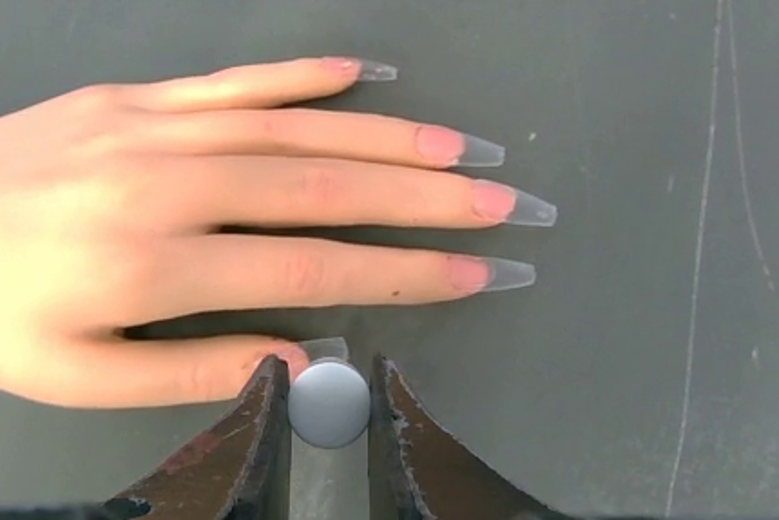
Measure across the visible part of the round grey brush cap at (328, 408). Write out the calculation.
Physical size ≈ 1.6 cm
Edge pixels: (328, 359), (328, 448)
Size in the image = 448 - 359 = 89 px
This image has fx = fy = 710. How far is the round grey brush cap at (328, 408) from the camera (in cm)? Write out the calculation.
Distance from the camera = focal length · physical size / size in the image = 710 · 1.6 / 89 = 12.8 cm
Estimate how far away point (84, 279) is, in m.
0.169
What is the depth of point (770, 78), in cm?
18.1
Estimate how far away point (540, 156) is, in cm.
18.8
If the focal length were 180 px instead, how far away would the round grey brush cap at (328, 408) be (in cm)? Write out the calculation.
Distance from the camera = focal length · physical size / size in the image = 180 · 1.6 / 89 = 3.2 cm
